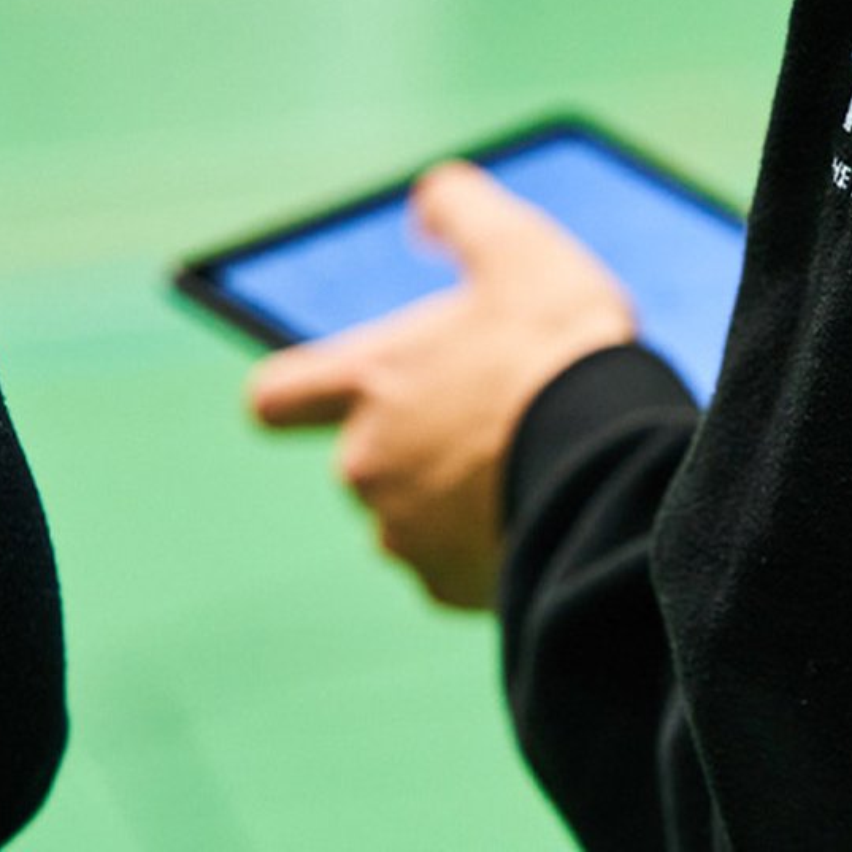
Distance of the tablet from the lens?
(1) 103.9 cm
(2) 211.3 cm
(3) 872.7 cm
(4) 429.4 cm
(1)
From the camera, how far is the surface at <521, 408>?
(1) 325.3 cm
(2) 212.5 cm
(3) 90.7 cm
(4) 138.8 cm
(3)
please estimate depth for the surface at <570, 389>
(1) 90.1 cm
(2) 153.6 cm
(1)
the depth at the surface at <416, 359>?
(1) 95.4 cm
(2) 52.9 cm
(1)
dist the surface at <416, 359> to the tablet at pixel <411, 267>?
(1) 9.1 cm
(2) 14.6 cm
(1)
